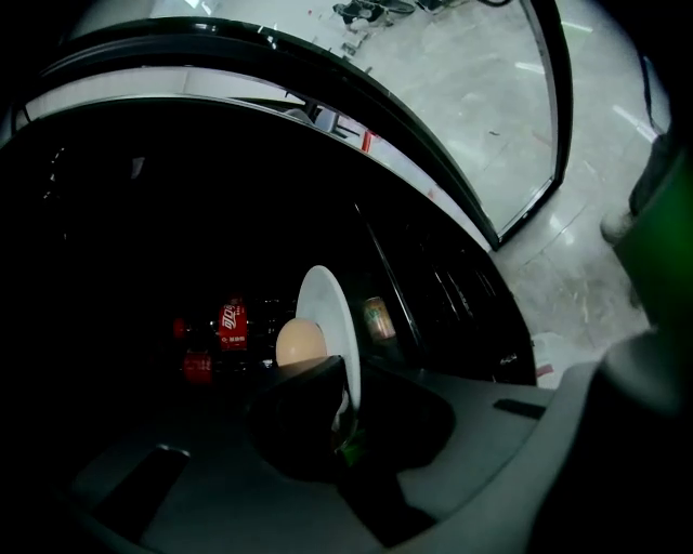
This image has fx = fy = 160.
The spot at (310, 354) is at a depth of 5 inches.
